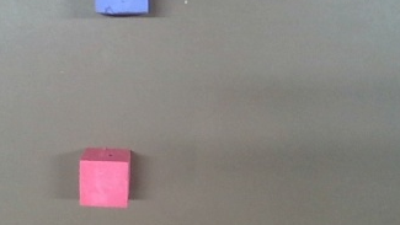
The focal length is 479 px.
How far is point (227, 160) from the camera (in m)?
0.641
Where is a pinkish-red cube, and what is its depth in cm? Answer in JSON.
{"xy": [105, 179], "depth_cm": 59.0}
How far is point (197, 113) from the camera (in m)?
0.631
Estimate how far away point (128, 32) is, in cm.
61.6
